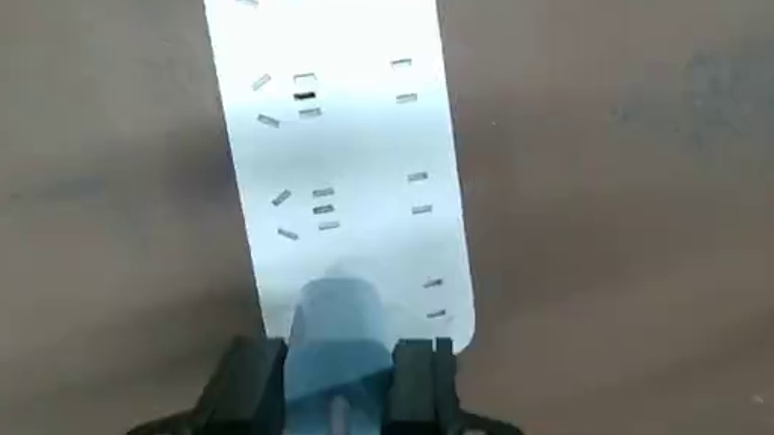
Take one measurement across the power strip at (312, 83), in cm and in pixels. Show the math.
True span ≈ 8.0 cm
Opposite edges: (221, 96), (443, 66)
Apparent span = √((443 − 221)² + (96 − 66)²) = 224 px
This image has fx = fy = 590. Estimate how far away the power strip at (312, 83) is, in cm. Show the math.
Distance from the camera = focal length × true span / apparent span = 590 × 8.0 / 224 = 21.1 cm
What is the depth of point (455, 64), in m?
0.234
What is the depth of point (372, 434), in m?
0.135
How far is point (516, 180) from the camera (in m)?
0.245
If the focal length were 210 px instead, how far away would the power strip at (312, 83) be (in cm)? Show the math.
Distance from the camera = focal length × true span / apparent span = 210 × 8.0 / 224 = 7.5 cm
